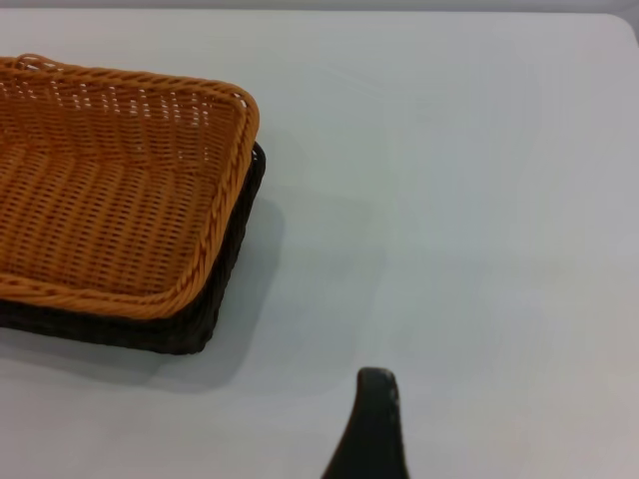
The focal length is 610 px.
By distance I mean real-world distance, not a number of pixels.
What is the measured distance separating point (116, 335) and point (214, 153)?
0.179 m

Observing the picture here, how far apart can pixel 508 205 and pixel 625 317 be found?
0.143 metres

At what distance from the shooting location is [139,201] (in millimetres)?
541

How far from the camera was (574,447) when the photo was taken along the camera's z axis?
459 millimetres

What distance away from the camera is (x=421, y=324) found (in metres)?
0.520

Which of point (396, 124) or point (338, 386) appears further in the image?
point (396, 124)

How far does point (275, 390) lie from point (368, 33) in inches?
17.90

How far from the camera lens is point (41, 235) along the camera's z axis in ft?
1.718

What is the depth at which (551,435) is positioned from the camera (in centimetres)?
46.5

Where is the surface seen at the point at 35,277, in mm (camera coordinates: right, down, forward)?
(-230, 27, 505)

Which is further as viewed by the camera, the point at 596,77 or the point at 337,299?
the point at 596,77

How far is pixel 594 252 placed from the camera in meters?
0.552

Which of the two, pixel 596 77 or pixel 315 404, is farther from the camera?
pixel 596 77

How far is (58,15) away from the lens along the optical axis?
785 mm

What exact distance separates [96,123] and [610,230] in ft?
1.556

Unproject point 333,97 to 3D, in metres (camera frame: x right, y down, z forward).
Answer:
(0.022, -0.164, 0.676)

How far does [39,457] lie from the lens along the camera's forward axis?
471 millimetres

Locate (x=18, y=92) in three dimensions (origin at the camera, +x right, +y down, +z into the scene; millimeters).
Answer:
(-253, -131, 524)

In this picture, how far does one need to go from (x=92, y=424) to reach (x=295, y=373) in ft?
0.538

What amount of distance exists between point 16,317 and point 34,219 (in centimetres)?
11.7

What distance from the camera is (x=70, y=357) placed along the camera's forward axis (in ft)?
1.695
